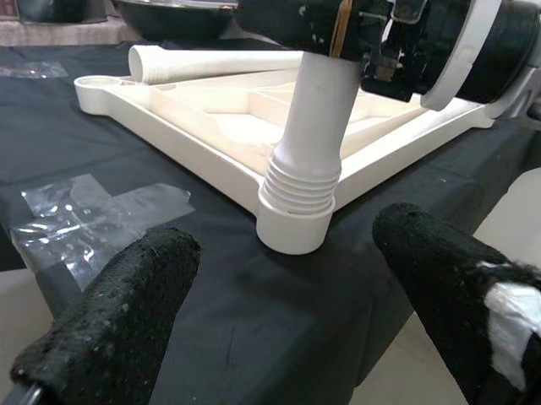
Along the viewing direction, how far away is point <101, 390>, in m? Close to 0.056 m.
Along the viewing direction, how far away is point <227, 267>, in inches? Maybe 8.5 in.
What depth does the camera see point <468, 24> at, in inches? 5.2 in from the camera.
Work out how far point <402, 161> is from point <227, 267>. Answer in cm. Approximately 21.5 cm.
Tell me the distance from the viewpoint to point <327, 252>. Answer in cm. 23.5 cm or so.
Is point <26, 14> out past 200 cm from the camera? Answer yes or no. no
